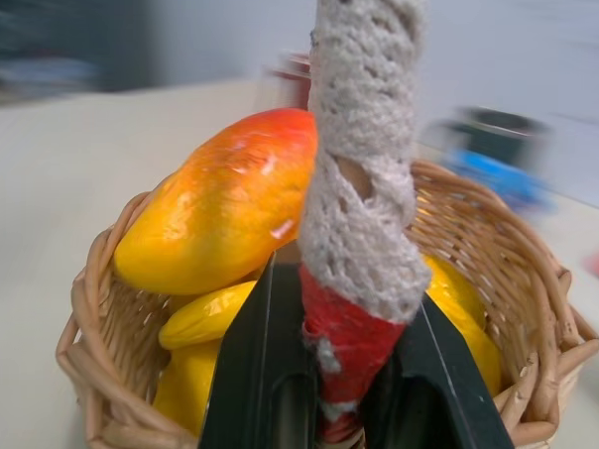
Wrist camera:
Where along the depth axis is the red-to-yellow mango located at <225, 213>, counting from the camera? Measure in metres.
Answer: 0.14
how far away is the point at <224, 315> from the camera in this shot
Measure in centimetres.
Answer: 14
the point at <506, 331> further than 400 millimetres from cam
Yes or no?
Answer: no
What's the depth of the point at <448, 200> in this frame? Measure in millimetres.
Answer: 229
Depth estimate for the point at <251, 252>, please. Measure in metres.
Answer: 0.15
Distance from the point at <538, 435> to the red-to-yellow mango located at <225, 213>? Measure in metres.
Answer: 0.12
